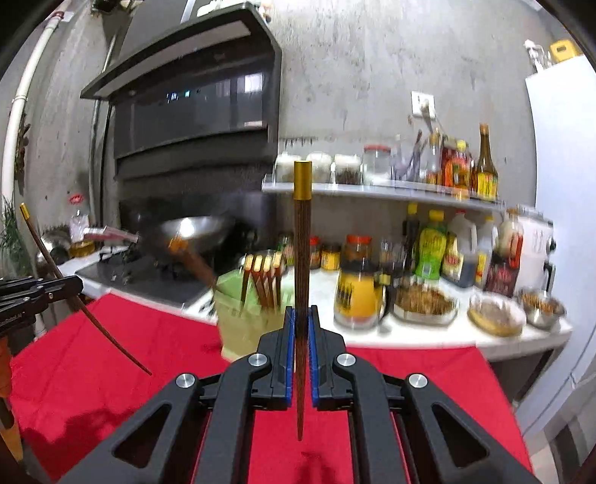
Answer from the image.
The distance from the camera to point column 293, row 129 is 761 mm.
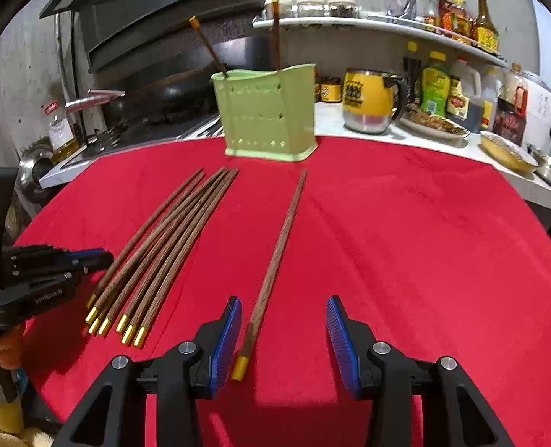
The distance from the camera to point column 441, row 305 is 136 mm.
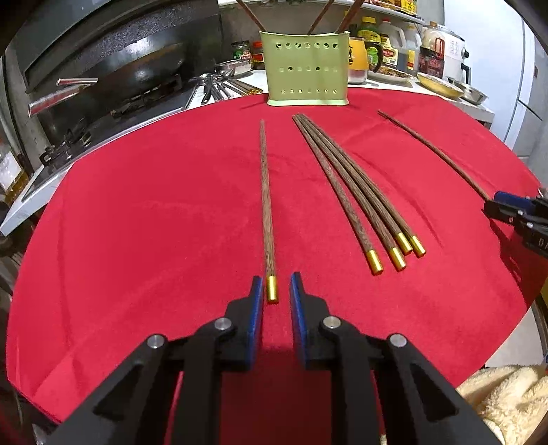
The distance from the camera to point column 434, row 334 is 94 mm.
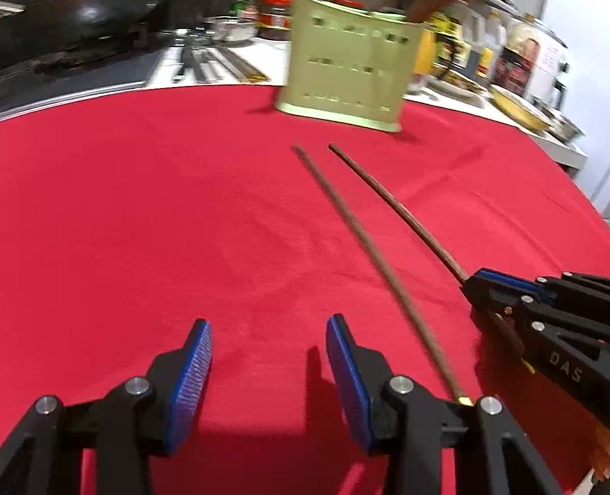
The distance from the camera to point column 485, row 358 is 163 mm.
